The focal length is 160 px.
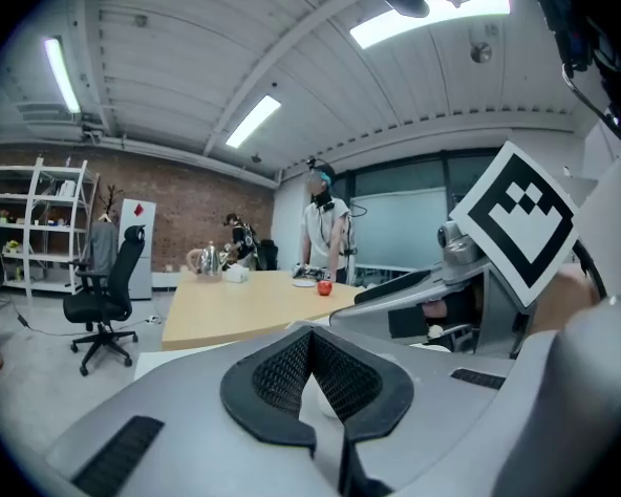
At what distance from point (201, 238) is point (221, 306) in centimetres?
303.8

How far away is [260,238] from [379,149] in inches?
123.86

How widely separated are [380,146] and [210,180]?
3275 millimetres

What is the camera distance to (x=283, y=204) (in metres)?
3.731

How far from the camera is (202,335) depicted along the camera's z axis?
0.316 meters

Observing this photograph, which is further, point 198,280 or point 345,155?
point 345,155

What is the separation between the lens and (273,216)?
158.44 inches

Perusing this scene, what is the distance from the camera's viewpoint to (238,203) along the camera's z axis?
133.10 inches

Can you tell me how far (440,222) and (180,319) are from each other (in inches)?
107.88

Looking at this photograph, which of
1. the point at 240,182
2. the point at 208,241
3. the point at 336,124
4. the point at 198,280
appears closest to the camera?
the point at 198,280

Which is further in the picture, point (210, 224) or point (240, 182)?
point (240, 182)

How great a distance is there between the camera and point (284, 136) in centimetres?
240.3

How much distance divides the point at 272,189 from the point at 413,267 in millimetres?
3662

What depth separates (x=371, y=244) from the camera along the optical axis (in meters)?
2.594

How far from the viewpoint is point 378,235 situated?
253.1cm

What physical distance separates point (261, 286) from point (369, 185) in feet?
8.773

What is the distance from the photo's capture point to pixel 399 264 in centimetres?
227.7

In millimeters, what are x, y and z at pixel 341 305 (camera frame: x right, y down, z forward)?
(135, 250, 664)

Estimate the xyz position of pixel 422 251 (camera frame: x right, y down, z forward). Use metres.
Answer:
(1.631, 0.038, 2.050)

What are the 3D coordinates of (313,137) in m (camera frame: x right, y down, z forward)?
(0.047, -1.898, 2.399)

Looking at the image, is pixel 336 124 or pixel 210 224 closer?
pixel 336 124

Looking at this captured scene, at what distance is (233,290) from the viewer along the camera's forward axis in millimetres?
722

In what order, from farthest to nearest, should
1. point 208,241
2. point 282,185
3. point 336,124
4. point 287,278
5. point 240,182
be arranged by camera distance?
point 282,185 → point 240,182 → point 208,241 → point 336,124 → point 287,278
